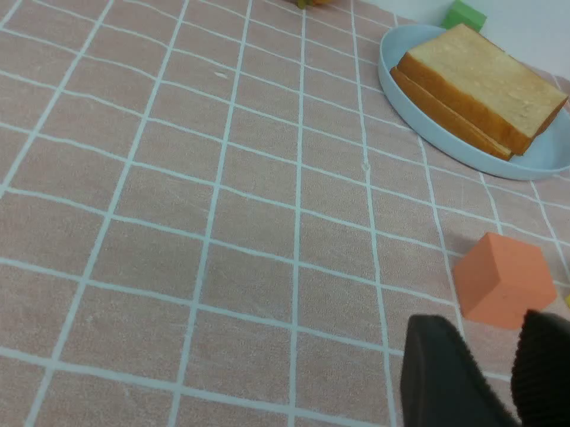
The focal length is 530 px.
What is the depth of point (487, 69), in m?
0.43
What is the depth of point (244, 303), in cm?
27.5
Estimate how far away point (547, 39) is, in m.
0.55
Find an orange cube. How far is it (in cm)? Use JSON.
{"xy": [500, 284], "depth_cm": 28.1}
